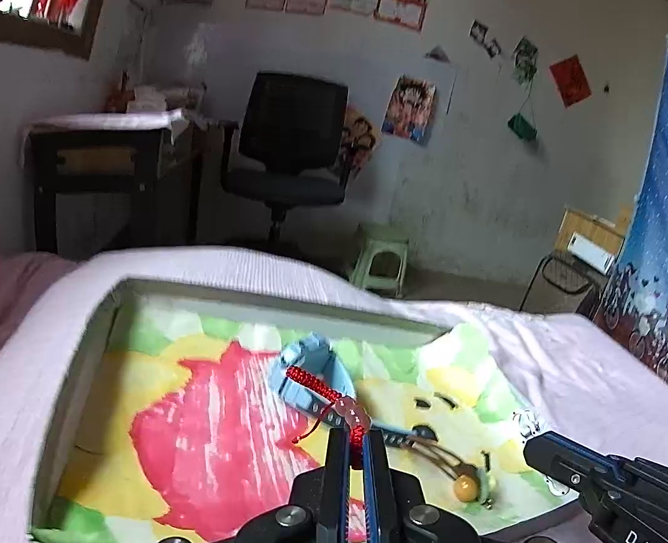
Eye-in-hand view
1. Which of the surface at x=527, y=178 and the tray at x=77, y=370 is at the greater distance from the camera?
(A) the tray at x=77, y=370 (B) the surface at x=527, y=178
B
2. Camera-to-surface at x=567, y=117 range?
(A) 7.1ft (B) 3.7ft
A
3. Judging by depth only, is the surface at x=488, y=385 nearer to the viewer than the surface at x=520, y=288?
(A) No (B) Yes
B
4. Camera distance of the surface at x=140, y=512?
(A) 0.4ft (B) 0.2ft
A
5. How far is the surface at x=436, y=48 from where the picture was taken?
(A) 3.3ft (B) 6.2ft
B
6. distance the tray at x=77, y=370 and the surface at x=567, y=117
(A) 9.5ft (B) 4.4ft
A
7. Please compute the straight-line distance between the surface at x=527, y=178 and the surface at x=488, y=385.
(A) 17.0ft (B) 7.9ft
B
